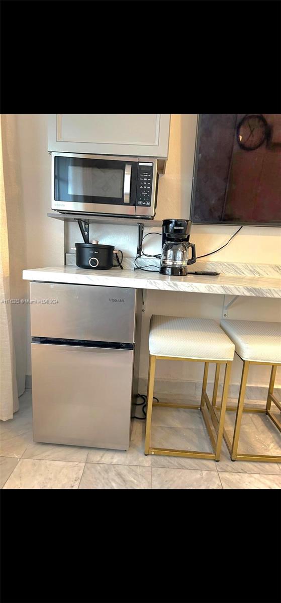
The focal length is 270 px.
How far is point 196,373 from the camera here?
5.95 feet

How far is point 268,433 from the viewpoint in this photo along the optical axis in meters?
1.54

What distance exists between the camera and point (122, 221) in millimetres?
1513

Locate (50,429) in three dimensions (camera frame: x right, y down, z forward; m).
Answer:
(-0.43, 0.61, 1.31)

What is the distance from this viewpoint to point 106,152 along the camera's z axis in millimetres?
1239

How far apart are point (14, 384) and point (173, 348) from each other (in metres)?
0.97

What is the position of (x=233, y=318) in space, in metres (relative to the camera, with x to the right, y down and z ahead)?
(0.60, 0.11, 1.76)

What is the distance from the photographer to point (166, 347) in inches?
47.1

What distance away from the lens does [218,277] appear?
1.45m

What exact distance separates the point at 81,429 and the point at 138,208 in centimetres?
107

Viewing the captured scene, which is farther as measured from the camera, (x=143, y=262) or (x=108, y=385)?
(x=143, y=262)

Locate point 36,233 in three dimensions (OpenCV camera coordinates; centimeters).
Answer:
(-64, -41, 168)

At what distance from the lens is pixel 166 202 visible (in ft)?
5.30

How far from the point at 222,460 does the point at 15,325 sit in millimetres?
1328

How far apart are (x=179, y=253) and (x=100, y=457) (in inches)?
41.3

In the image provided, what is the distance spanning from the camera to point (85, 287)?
1.14 meters

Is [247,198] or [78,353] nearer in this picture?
[78,353]

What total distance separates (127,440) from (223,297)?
0.99 m

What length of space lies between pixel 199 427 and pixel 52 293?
1.11 m

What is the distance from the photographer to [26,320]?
5.76ft
